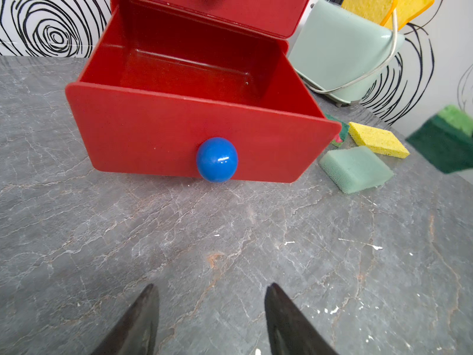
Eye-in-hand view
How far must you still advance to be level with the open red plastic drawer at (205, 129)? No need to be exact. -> 0.07 meters.
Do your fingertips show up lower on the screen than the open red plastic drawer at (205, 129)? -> Yes.
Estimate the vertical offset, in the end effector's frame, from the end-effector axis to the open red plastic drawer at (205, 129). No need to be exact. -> Up by 0.05 meters.
